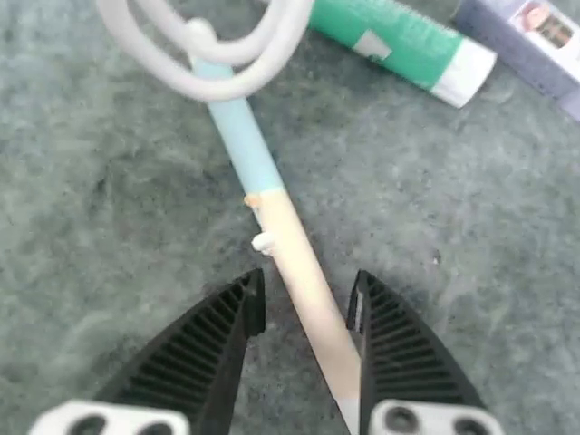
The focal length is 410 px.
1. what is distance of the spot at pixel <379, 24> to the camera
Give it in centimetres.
13.1 cm
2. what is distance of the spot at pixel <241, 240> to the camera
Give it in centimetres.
13.4 cm
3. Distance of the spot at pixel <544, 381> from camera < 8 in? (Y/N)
Y
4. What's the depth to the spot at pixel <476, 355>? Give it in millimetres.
131 mm
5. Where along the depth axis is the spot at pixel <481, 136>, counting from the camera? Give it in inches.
5.7 in
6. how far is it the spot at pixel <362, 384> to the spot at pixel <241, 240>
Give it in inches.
2.4 in
